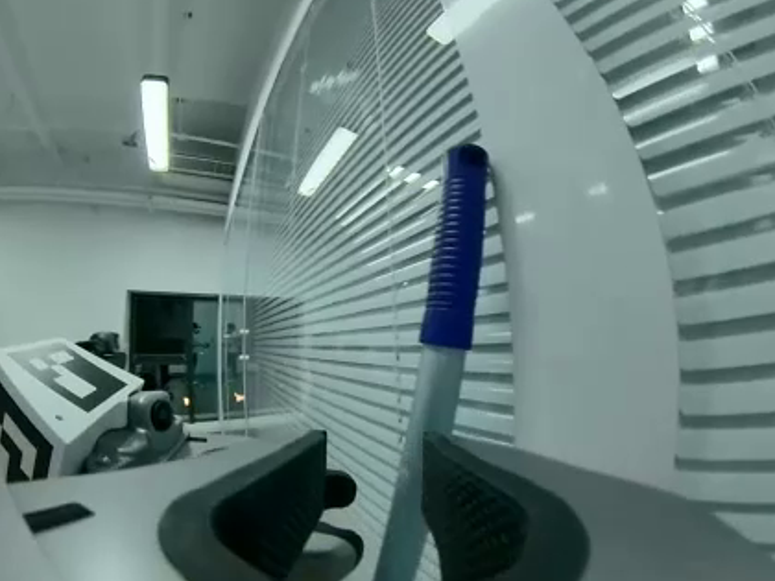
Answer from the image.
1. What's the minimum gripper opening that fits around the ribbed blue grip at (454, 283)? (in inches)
1.0 in
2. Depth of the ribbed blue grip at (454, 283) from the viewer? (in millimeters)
141 mm
